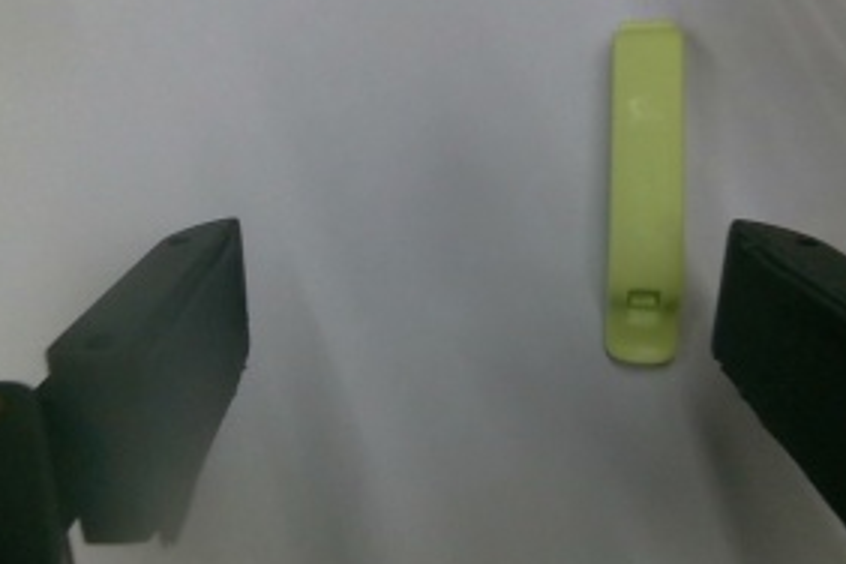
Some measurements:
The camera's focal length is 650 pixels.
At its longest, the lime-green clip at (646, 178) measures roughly 6.6 centimeters.
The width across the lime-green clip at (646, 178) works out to 1.3 centimeters.
